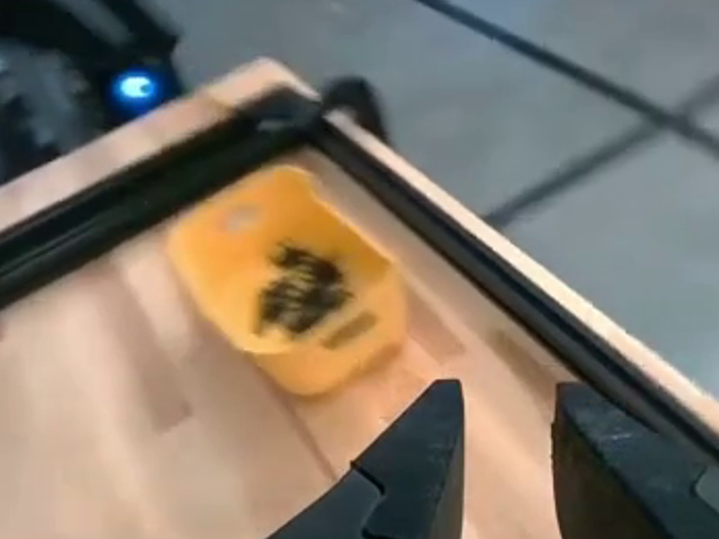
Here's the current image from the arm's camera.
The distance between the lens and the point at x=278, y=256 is 491 millimetres.
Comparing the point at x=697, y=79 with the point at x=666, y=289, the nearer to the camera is the point at x=666, y=289.
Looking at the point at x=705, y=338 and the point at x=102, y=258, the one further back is the point at x=705, y=338.
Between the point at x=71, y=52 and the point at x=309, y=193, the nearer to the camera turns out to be the point at x=71, y=52.
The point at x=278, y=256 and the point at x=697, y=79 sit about 1873 millimetres from each other.
